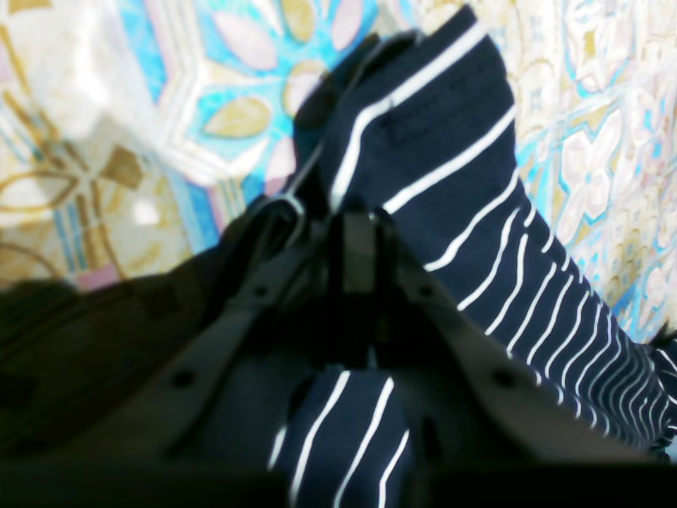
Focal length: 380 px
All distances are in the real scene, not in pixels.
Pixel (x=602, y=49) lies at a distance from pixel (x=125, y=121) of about 20 cm.
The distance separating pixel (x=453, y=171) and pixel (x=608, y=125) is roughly 14 cm.
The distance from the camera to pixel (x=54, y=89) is 7 cm.
